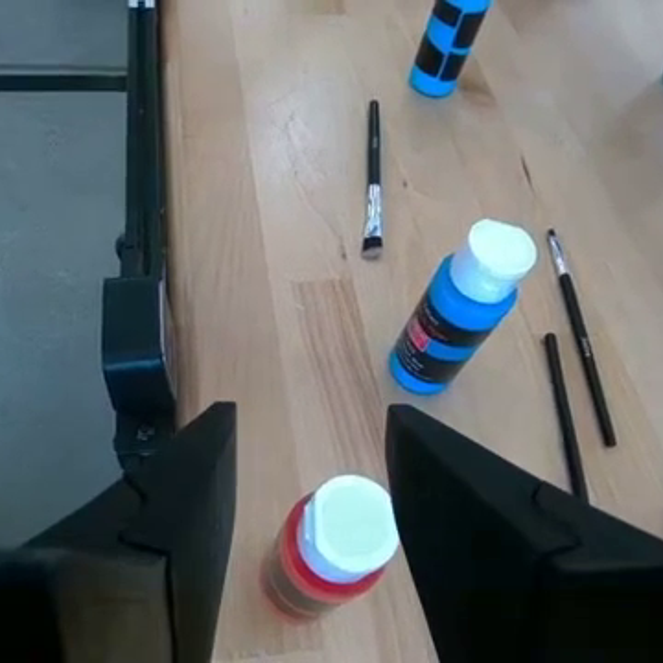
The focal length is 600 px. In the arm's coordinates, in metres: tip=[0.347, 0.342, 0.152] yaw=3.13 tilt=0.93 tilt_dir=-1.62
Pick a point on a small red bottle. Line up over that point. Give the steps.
Small red bottle: at (330, 540)
Where the gripper would land: (281, 543)
Offset right in the image ≈ 0.011 m
Offset up in the image ≈ -0.004 m
Image right, in the arm's axes = (cos(yaw), sin(yaw)) = (cos(3.13), sin(3.13)) = (-1.000, 0.012)
Image up, in the arm's axes = (-sin(yaw), cos(yaw)) = (-0.012, -1.000)
Move = offset right × image right + offset up × image up = 0.011 × (-1.000, 0.012) + (-0.004) × (-0.012, -1.000) = (-0.011, 0.004) m
Goal = tip + move = (0.347, 0.342) + (-0.011, 0.004) = (0.336, 0.346) m
Distance to move = √((-0.011)² + 0.004²) = 0.012 m
Lined up before moving (within 0.02 m)? 0.012 < 0.02, so yes
